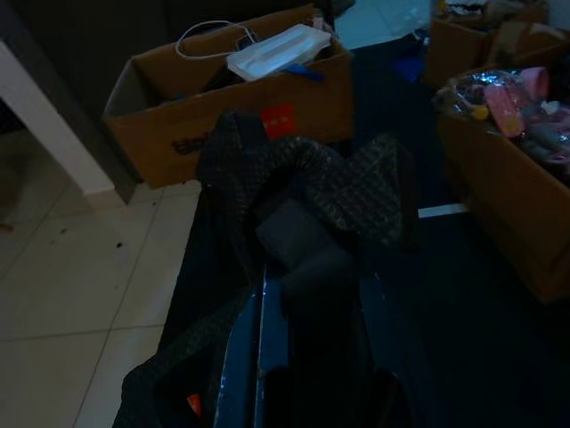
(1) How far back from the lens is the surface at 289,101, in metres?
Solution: 0.650 metres.
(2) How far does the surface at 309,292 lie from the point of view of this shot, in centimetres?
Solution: 8.1 centimetres.
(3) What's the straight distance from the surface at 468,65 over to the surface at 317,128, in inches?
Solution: 29.9 inches.
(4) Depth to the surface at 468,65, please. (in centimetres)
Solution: 115.7 centimetres.
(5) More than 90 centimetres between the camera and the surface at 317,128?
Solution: Nope.
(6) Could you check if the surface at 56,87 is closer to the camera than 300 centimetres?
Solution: Yep.
